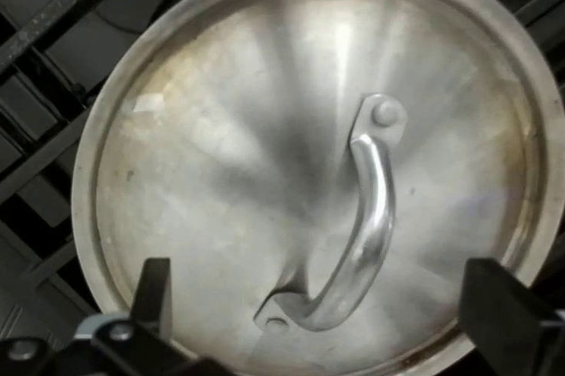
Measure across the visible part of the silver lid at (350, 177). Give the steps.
Physical size ~ 18.7 cm
Edge pixels: (120, 60), (537, 273)
Apparent size = sqrt((537 - 120)**2 + (273 - 60)**2) = 468 px
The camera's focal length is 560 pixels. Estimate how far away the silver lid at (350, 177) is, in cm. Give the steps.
Depth = focal length * physical size / apparent size = 560 * 18.7 / 468 = 22.4 cm
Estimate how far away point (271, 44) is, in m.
0.192
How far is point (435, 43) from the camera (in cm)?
19.4
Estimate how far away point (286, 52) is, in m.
0.192
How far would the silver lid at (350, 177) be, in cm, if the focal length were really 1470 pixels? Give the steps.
Depth = focal length * physical size / apparent size = 1470 * 18.7 / 468 = 58.7 cm
